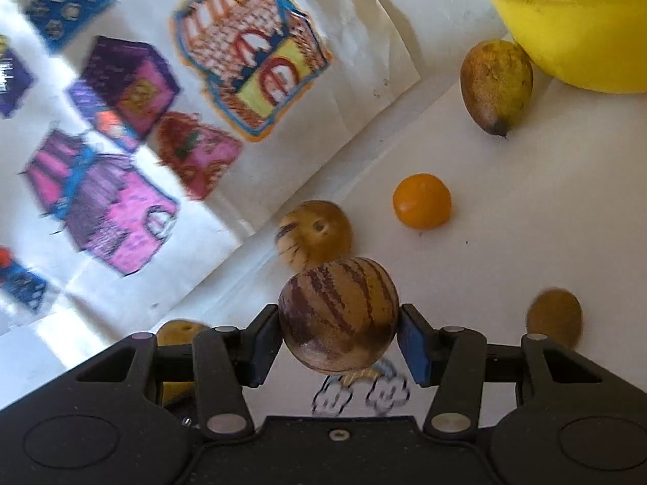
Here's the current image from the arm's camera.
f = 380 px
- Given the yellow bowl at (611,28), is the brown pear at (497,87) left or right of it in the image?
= left
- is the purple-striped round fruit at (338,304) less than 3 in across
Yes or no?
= yes
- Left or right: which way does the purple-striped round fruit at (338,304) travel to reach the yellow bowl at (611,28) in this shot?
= right
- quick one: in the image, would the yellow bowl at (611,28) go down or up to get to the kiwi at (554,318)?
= down
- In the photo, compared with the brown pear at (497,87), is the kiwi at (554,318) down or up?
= down
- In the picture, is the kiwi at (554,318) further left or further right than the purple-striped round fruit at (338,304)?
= right
